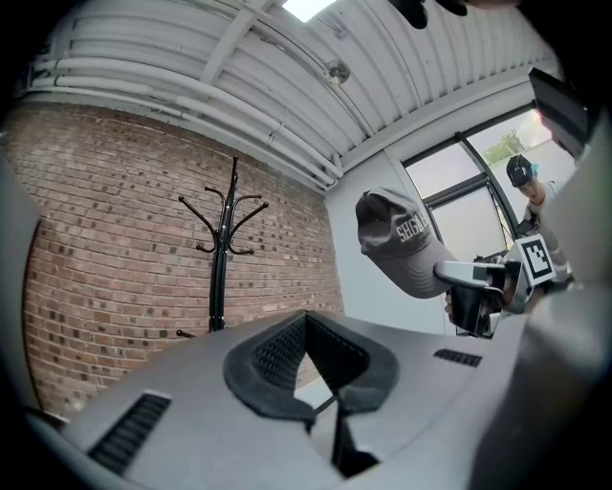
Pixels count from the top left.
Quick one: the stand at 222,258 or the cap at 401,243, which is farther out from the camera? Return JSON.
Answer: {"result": "stand"}
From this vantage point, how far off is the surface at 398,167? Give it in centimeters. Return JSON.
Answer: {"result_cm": 135.2}
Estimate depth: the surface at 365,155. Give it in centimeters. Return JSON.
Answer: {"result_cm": 159.6}
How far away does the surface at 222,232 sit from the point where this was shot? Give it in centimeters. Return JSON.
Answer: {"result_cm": 51.1}
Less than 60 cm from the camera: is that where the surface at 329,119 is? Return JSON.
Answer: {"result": false}
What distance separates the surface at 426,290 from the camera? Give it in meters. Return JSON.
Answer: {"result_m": 0.170}
